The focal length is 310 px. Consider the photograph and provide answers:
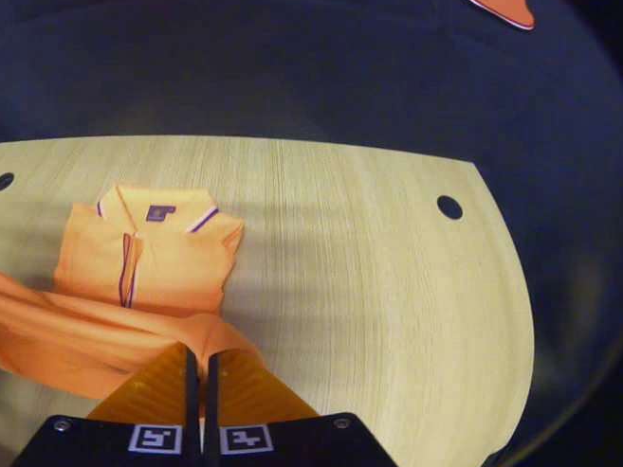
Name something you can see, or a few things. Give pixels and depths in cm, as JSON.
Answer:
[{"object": "shirt", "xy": [147, 265], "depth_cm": 32.8}, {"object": "table", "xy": [374, 276], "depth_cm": 39.3}]

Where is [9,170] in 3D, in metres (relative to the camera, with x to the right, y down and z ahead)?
(-0.618, -0.154, 0.389)

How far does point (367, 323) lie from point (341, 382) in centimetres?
8.4

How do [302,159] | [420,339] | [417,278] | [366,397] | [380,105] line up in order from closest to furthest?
[366,397] < [420,339] < [417,278] < [380,105] < [302,159]

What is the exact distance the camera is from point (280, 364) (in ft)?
1.00

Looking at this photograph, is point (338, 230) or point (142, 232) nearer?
point (142, 232)

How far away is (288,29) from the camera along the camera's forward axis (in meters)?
0.32

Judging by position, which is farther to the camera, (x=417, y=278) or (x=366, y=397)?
(x=417, y=278)

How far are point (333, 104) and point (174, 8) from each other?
0.945ft

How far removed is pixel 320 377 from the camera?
0.996 ft

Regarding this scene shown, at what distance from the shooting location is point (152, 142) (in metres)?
0.49

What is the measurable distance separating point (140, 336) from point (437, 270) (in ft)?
1.31

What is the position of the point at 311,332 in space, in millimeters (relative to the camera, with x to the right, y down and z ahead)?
(7, 127, 334)

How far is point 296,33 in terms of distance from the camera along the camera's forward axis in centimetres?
32.9

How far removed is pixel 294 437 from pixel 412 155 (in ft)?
1.93

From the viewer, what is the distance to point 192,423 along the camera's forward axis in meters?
0.07

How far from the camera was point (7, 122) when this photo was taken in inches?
14.51

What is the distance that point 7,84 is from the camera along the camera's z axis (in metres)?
0.29
